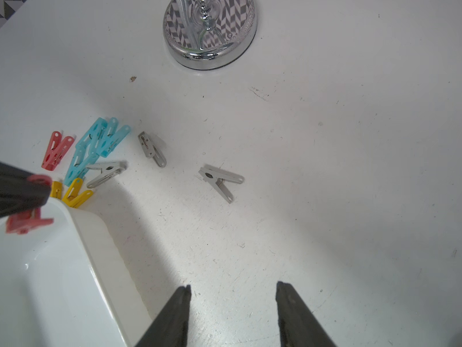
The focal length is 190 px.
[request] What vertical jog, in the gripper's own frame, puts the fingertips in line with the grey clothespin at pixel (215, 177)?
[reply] The TCP, moving up or down in the end effector's frame to center on the grey clothespin at pixel (215, 177), needs to go 25 millimetres down.
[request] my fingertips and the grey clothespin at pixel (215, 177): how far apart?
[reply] That's about 168 millimetres.
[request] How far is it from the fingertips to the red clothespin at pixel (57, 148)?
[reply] The fingertips are 326 millimetres from the red clothespin at pixel (57, 148).
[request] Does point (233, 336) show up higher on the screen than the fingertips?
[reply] No.
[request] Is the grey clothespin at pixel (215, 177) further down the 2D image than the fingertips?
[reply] No.
